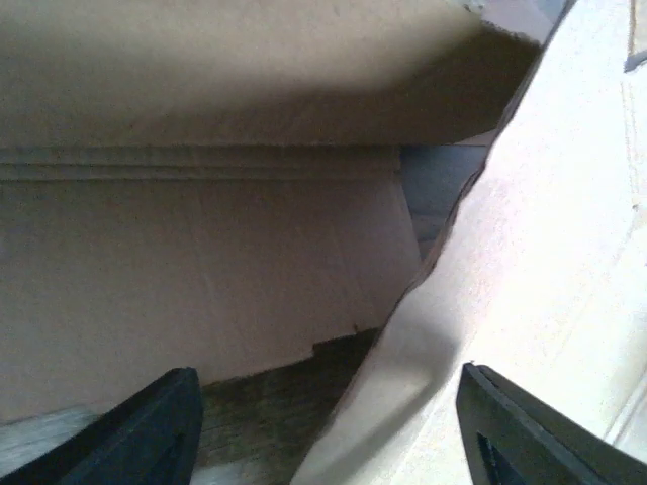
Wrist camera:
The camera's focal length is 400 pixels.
Relative to the camera, the point at (37, 104) sits at a depth of 0.07 metres.
The point at (384, 105) appears at a camera distance of 0.11 metres.
The scene depth at the point at (503, 61) is 0.10 metres.
The estimated depth of the point at (248, 35) from the camera is 0.07 metres.
